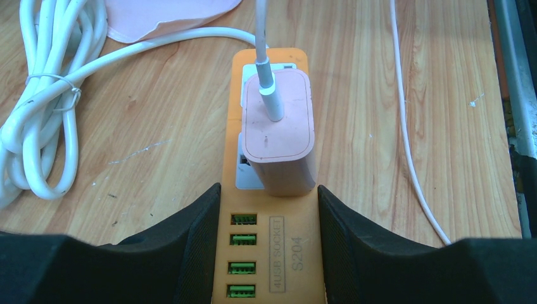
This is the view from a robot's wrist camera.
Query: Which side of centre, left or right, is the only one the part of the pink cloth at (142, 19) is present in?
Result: left
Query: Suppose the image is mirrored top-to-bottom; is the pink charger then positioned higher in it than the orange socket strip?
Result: no
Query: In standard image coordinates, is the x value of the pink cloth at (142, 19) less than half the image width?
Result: yes
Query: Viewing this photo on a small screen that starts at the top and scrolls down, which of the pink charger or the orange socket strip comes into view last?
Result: the orange socket strip
